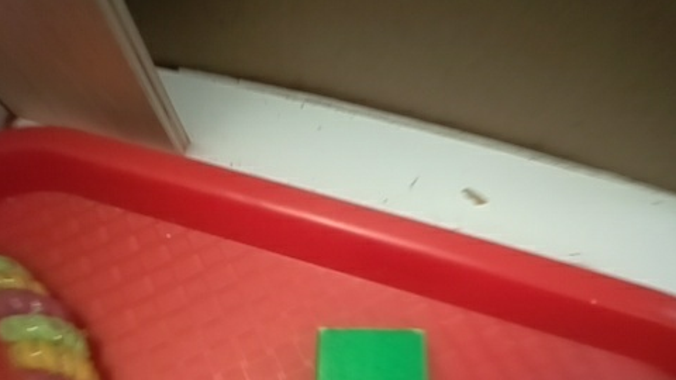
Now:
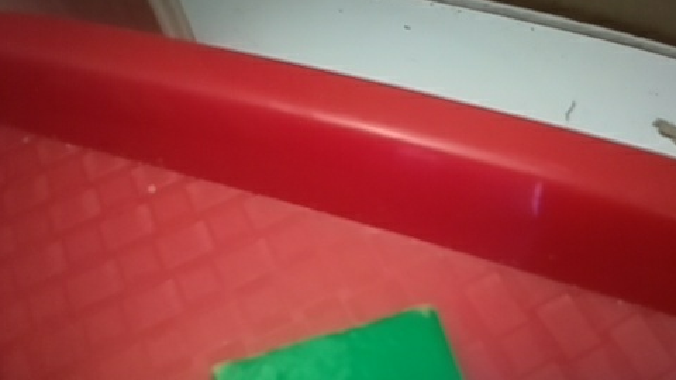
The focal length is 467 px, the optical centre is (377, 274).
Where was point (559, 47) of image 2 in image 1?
[412, 140]
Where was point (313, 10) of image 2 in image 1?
[261, 117]
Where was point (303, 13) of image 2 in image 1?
[255, 119]
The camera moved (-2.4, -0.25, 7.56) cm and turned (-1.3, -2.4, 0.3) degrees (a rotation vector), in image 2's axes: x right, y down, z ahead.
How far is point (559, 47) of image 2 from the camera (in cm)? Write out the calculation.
Match in image 1: (412, 140)
Lens distortion: too large to triangulate
Estimated depth ≈ 11.4 cm
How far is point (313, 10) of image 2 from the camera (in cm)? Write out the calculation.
Match in image 1: (261, 117)
Lens distortion: too large to triangulate
Estimated depth ≈ 11.4 cm
